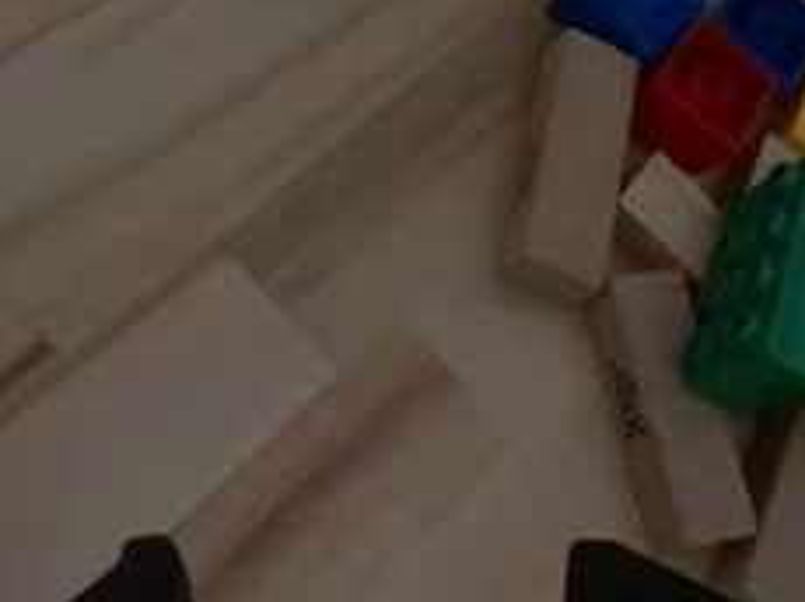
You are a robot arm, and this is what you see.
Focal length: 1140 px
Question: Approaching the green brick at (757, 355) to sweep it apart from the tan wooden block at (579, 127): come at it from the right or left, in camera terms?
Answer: Left

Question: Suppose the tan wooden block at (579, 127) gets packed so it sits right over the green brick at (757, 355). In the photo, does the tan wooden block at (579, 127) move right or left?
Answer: Right

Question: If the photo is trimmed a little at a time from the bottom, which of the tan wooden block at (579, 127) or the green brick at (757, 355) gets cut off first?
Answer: The green brick

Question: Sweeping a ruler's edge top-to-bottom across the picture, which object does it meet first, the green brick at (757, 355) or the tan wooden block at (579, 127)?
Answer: The tan wooden block

